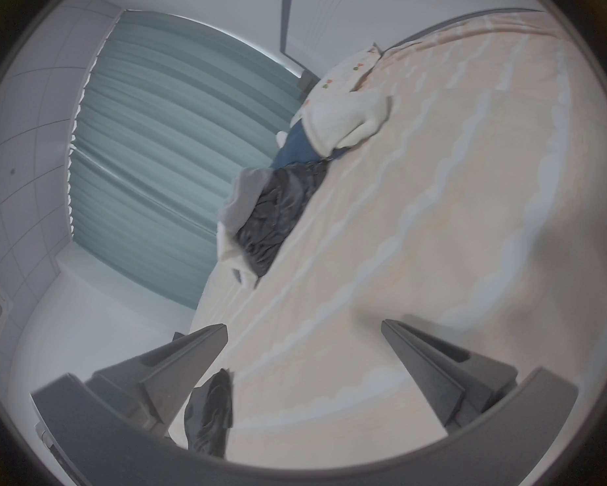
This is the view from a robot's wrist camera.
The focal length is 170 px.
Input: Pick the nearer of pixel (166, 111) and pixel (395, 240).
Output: pixel (395, 240)
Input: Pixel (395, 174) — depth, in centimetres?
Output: 15.5 cm
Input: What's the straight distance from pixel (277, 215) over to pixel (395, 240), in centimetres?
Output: 24.1 cm
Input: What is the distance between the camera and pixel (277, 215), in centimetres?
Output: 32.7 cm
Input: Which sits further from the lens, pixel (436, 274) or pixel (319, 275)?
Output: pixel (319, 275)
